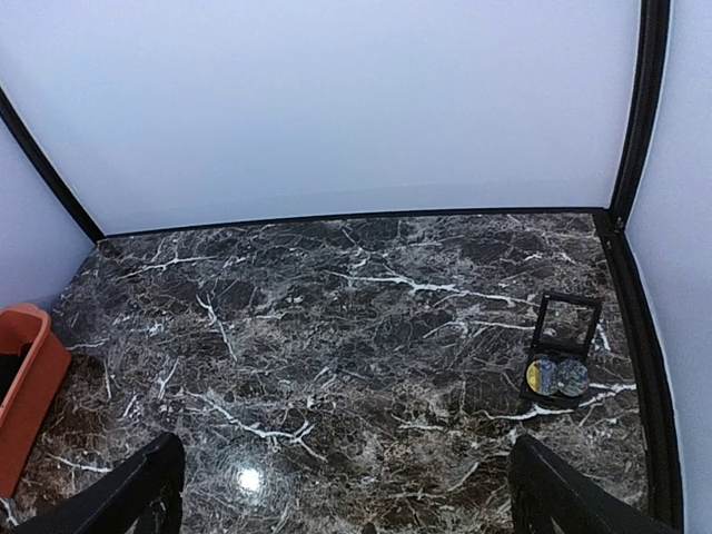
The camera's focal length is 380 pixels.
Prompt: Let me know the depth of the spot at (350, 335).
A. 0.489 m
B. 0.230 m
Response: A

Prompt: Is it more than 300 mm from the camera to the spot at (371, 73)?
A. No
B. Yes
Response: B

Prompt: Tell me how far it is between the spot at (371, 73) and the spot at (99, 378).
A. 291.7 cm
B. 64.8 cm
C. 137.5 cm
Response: B

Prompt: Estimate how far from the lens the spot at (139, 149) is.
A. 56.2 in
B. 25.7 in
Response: B

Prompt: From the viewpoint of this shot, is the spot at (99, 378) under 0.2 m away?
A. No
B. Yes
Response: A

